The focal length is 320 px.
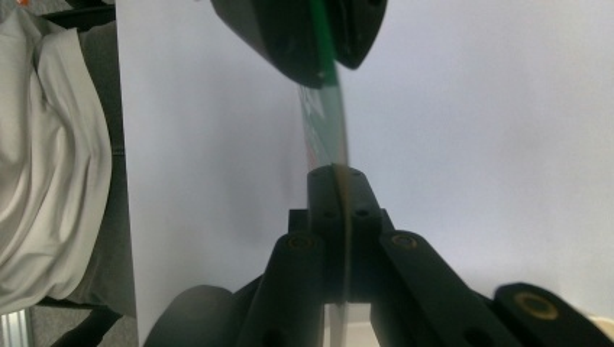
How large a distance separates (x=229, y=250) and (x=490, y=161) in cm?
24.1

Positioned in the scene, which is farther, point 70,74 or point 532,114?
point 70,74

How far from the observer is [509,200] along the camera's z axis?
0.872ft

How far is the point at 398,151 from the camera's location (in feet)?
0.893

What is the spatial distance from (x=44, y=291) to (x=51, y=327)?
0.862 metres

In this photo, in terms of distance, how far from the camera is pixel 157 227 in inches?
11.51

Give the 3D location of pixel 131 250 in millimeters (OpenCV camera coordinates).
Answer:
(-221, 98, 394)

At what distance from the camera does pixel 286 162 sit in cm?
28.0

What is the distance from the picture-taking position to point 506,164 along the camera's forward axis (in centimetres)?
26.6

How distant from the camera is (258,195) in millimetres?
283

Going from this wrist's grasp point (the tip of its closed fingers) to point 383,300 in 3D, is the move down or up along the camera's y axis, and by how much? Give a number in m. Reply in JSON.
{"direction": "down", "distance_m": 0.022}

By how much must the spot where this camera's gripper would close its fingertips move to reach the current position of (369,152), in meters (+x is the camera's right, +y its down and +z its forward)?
(0.046, -0.024, 0.162)

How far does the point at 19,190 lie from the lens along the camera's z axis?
331mm

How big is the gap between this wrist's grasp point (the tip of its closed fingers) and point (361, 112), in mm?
177

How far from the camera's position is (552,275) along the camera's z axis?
0.264m

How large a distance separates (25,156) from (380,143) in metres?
0.373

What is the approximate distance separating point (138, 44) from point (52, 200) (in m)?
0.211

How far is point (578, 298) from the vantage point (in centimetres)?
26.2

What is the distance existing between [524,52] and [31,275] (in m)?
0.572

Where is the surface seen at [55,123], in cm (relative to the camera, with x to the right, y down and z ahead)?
(-29.4, -5.8, 36.6)

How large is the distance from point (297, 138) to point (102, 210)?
0.959ft

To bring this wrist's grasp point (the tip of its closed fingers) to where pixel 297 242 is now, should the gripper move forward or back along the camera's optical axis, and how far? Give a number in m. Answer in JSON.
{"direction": "back", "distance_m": 0.041}

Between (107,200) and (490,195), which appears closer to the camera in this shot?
(490,195)

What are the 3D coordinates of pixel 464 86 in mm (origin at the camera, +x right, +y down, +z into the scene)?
(135, -75, 268)

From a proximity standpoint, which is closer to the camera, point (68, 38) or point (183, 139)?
point (183, 139)
